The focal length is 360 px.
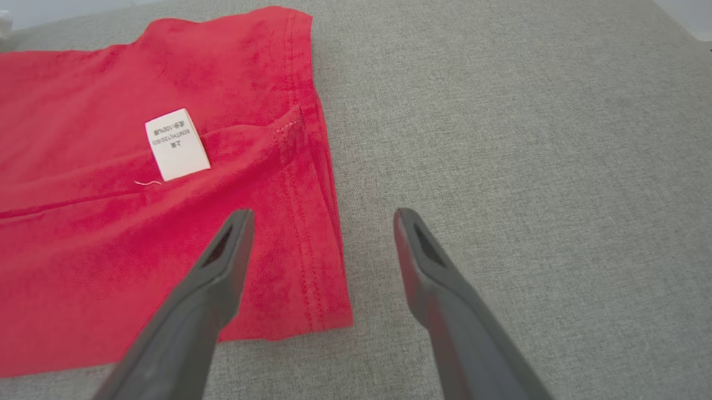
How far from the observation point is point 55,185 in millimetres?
178

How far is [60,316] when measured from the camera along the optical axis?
0.15 metres

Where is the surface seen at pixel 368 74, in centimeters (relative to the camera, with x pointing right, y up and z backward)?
(0.8, 8.3, -23.0)

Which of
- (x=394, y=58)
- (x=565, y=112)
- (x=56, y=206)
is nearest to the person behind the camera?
(x=56, y=206)

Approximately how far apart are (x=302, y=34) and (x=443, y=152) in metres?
0.11

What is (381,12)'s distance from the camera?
0.27 meters

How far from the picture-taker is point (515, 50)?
245 mm

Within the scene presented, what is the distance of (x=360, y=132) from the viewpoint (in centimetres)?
20.5

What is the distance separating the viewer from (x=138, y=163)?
182 millimetres

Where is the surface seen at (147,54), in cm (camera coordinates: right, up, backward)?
(-14.4, 10.1, -23.0)

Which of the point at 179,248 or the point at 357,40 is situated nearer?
the point at 179,248

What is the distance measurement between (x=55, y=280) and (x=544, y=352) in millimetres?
226

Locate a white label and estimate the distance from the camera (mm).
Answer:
(175,142), 171 mm

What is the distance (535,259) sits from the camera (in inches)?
6.83

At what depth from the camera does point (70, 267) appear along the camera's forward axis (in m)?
0.16

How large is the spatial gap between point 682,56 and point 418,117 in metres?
0.21

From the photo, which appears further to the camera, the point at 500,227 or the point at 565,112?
the point at 565,112

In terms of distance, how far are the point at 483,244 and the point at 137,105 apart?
21.9cm
